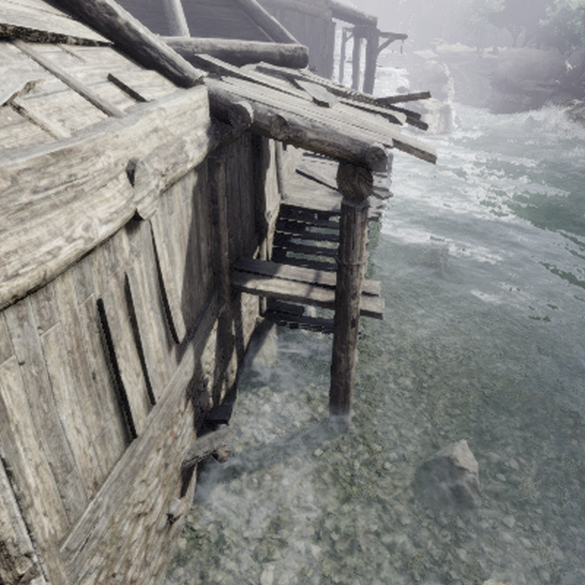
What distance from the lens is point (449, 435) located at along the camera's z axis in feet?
29.2

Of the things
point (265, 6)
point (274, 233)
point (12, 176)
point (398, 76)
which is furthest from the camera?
point (398, 76)

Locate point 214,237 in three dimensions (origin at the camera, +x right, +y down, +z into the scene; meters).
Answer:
(-1.14, -0.81, 7.22)

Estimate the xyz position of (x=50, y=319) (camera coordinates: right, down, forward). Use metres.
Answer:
(-1.76, 0.21, 3.61)

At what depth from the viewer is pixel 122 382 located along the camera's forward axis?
4535mm

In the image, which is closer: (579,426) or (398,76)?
(579,426)

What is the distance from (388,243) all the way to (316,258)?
323 centimetres

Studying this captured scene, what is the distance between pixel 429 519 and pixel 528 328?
7078 millimetres

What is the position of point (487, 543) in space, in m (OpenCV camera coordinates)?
(3.10, 3.98, 7.01)

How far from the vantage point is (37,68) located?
14.4 ft

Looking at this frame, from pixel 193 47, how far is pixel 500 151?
25418mm

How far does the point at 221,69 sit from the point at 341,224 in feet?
9.85

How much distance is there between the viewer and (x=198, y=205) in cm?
644

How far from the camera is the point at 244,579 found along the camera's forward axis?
6353 mm

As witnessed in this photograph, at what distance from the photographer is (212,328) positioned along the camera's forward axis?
7336 millimetres

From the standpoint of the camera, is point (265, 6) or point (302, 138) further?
point (265, 6)

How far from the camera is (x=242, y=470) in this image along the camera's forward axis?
7.85 metres

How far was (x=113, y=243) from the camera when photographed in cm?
441

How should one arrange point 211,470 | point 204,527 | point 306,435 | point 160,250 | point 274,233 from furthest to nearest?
point 274,233
point 306,435
point 211,470
point 204,527
point 160,250

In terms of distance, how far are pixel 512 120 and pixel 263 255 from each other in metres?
35.4

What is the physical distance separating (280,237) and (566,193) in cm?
1771

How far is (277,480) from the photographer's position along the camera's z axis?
305 inches

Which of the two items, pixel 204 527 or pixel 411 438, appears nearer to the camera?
pixel 204 527
